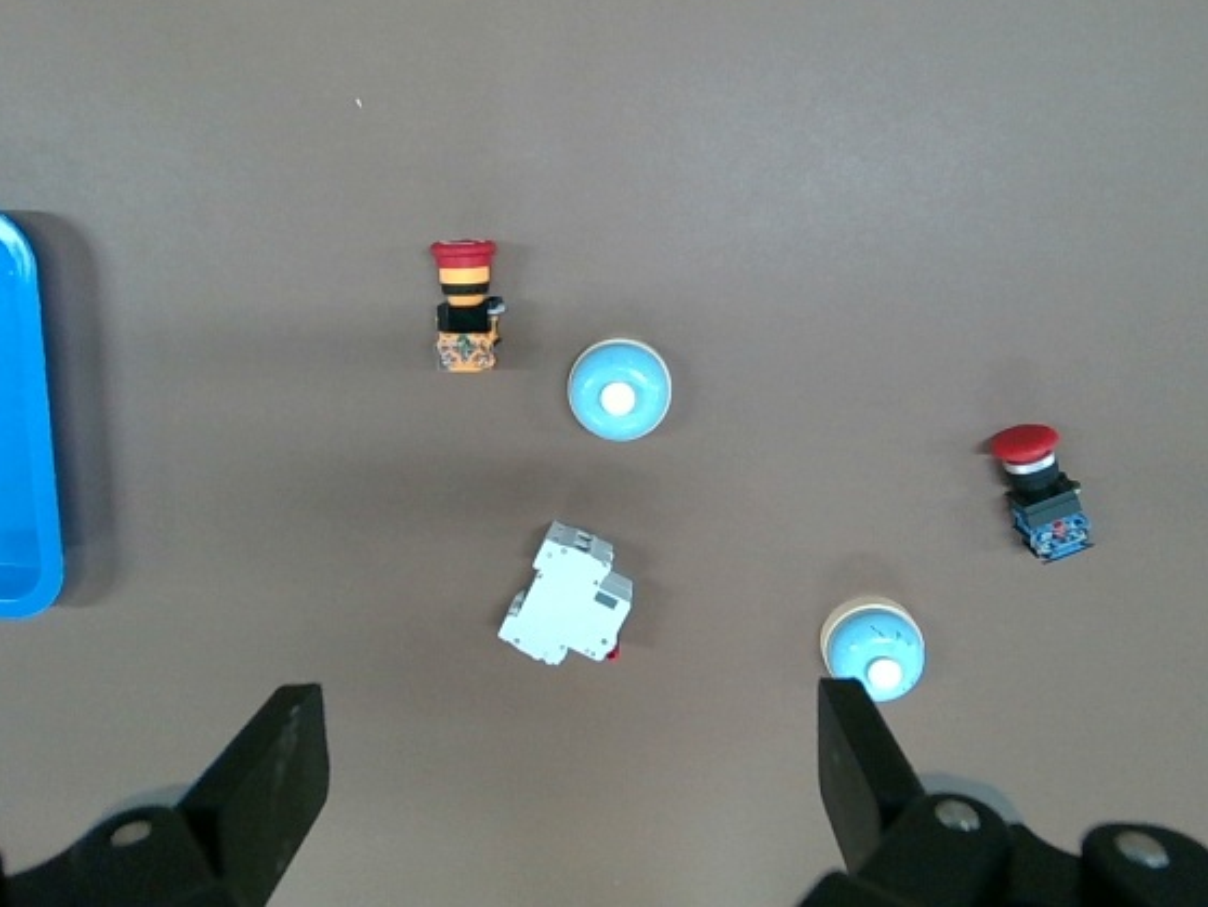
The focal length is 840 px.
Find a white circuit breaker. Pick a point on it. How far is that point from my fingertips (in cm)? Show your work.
Where the fingertips would meet: at (570, 695), depth ≈ 16.4 cm
White circuit breaker: at (574, 605), depth ≈ 51.7 cm
Ahead = object depth − fingertip depth = 51.7 − 16.4 = 35.3 cm
Right of the fingertips ≈ -2.1 cm
Down from the fingertips ≈ 7.2 cm
Distance = √(ahead² + right² + down²) = √(35.3² + (-2.1)² + 7.2²) = 36.1 cm
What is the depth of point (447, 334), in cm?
49.8
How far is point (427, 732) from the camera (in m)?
0.577
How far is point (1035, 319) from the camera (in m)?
0.506
